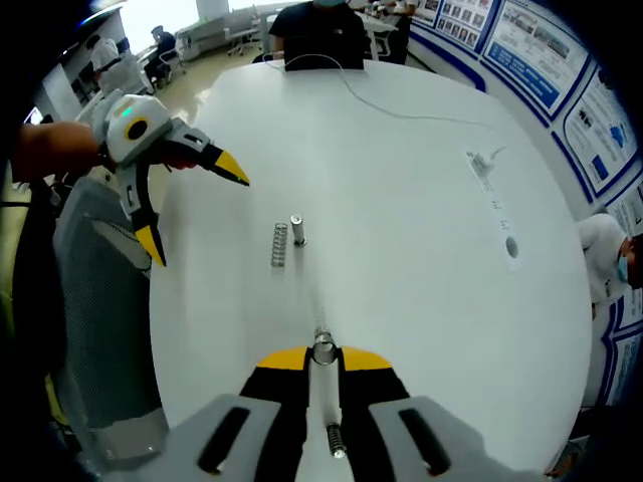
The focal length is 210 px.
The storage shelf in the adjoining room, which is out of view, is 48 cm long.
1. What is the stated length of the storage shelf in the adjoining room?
48 cm
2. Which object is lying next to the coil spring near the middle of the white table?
A small metal cylindrical pin is next to the coil spring.
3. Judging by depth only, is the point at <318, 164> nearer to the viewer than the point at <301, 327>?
Nope
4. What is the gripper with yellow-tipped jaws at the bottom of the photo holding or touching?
A small, shiny metal cylindrical part
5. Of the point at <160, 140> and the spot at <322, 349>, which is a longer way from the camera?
point at <160, 140>
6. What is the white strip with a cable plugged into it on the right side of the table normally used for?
Supplying electrical power to devices
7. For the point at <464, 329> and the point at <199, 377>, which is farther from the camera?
point at <464, 329>
